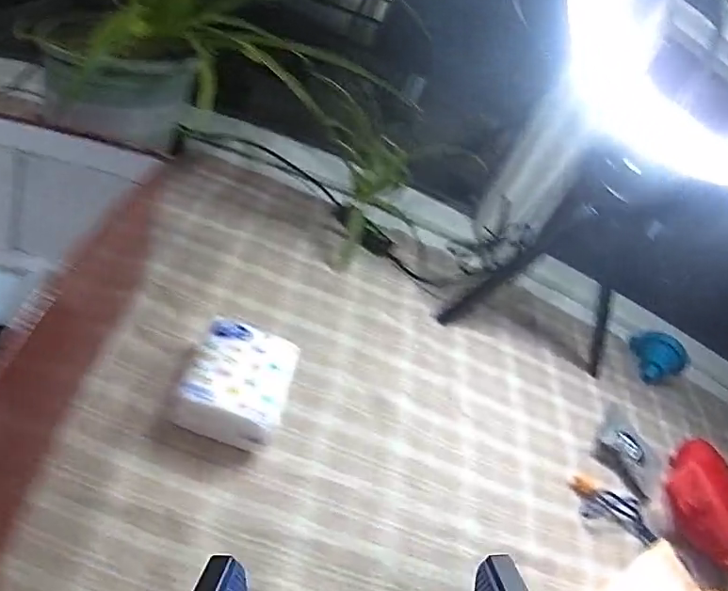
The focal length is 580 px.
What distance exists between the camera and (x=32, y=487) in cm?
23.8

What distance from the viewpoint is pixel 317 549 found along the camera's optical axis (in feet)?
0.91

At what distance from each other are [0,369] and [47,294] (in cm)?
3.9

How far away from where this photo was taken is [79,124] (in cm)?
41.9

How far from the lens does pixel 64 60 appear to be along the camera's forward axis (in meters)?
0.38

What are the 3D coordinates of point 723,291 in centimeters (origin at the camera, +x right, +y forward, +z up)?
(45.3, 63.8, 2.7)

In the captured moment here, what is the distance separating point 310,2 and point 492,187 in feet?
0.88

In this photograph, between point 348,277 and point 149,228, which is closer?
point 149,228

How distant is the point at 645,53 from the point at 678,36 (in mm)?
50

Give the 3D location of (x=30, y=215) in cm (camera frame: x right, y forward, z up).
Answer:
(-22.0, 34.3, 6.4)

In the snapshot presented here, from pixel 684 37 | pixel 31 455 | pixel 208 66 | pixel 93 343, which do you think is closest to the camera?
pixel 31 455

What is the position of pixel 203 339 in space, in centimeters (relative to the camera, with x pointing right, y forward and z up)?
(-9.3, 33.0, -2.4)

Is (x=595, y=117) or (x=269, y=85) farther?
(x=269, y=85)

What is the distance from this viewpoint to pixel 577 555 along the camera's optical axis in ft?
1.12

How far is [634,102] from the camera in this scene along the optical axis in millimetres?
382

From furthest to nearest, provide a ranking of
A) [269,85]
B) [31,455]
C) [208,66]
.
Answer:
[269,85] > [208,66] > [31,455]

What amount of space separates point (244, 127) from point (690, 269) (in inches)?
21.17

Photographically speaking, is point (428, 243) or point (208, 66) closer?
point (208, 66)

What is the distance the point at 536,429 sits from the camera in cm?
42.8

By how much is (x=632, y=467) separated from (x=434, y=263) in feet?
0.88

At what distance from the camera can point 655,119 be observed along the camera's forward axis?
0.39 m

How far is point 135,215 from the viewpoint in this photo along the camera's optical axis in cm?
29.3

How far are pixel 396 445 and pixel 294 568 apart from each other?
0.384 ft
